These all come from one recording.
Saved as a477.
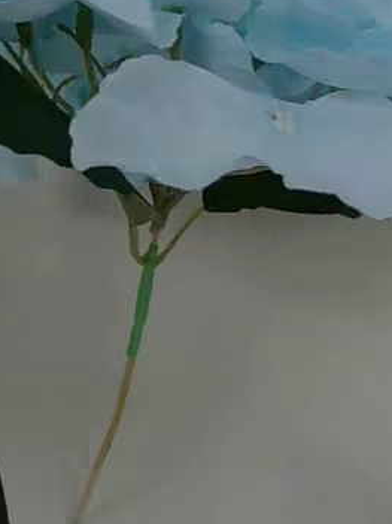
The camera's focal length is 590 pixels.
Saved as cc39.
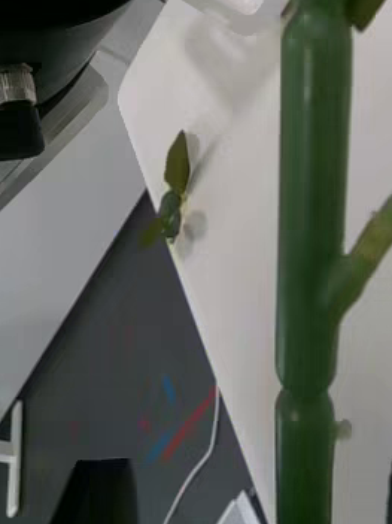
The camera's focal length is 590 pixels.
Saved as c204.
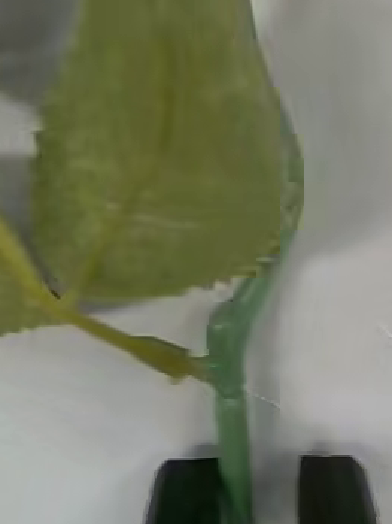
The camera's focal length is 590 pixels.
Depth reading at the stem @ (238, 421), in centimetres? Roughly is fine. Roughly 10 centimeters.
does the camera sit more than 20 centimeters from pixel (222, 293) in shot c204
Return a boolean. False
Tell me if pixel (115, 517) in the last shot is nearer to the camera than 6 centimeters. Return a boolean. False
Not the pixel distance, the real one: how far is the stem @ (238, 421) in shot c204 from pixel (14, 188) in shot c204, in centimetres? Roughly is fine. Roughly 5 centimeters.
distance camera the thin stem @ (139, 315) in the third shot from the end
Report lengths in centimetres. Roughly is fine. Roughly 26 centimeters.
